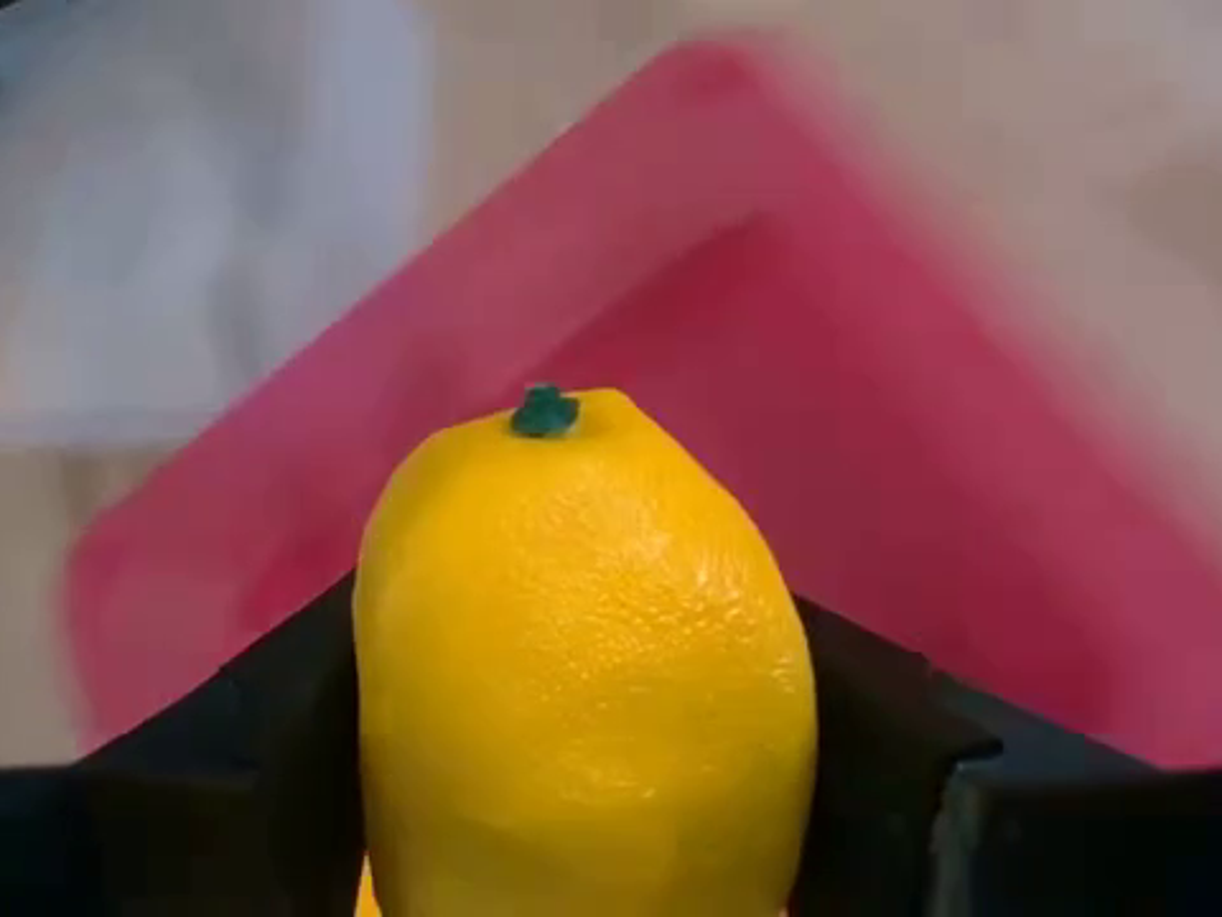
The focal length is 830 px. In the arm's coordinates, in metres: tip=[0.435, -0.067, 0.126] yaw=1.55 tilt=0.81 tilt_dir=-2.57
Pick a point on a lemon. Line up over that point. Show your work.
Lemon: at (589, 734)
Spot straight below the gripper: (569, 602)
Offset right in the image ~ 0.018 m
Offset up in the image ~ -0.015 m
Image right, in the arm's axes = (cos(yaw), sin(yaw)) = (cos(1.55), sin(1.55)) = (0.021, 1.000)
Image up, in the arm's axes = (-sin(yaw), cos(yaw)) = (-1.000, 0.021)
Move = offset right * image right + offset up * image up = 0.018 * (0.021, 1.000) + (-0.015) * (-1.000, 0.021) = (0.015, 0.018) m
Goal = tip + move = (0.435, -0.067) + (0.015, 0.018) = (0.450, -0.049) m
Distance to move = sqrt(0.015**2 + 0.018**2) = 0.023 m
Lined up to begin with (within 0.02 m)? 0.023 >= 0.02, so no
